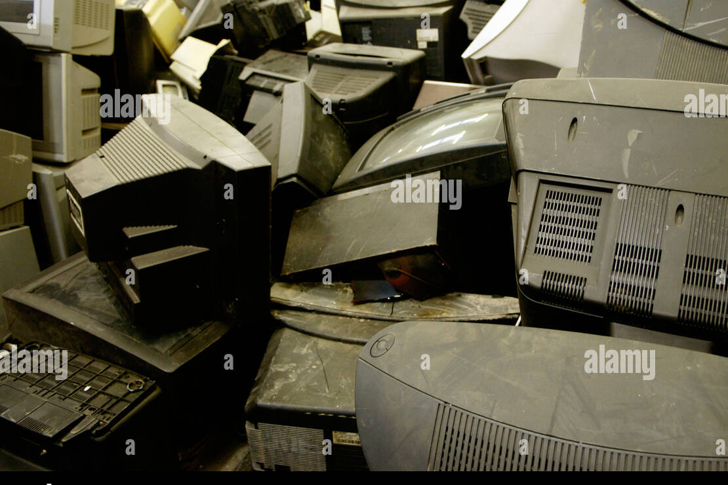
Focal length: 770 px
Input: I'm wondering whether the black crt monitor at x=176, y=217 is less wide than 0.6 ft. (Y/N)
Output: N
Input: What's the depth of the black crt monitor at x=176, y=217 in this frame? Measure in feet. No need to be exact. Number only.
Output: 4
